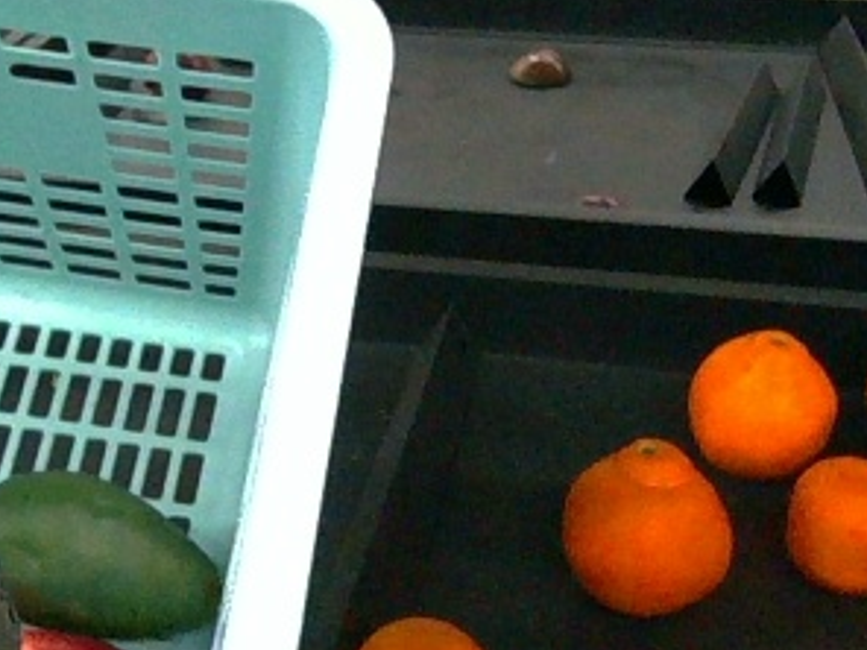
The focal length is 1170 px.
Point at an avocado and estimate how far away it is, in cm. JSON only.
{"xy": [92, 563], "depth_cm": 41.6}
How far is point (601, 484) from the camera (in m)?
0.66
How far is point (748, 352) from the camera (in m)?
0.77
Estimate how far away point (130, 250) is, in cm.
46.6
